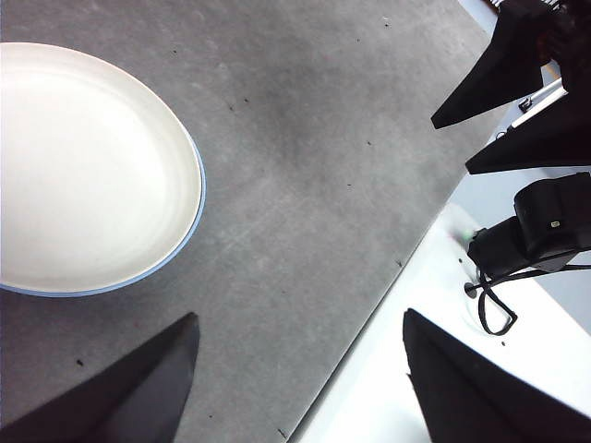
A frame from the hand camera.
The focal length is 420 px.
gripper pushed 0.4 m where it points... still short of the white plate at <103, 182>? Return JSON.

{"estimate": false}

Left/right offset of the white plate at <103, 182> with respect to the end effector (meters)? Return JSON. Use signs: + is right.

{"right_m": -0.161}

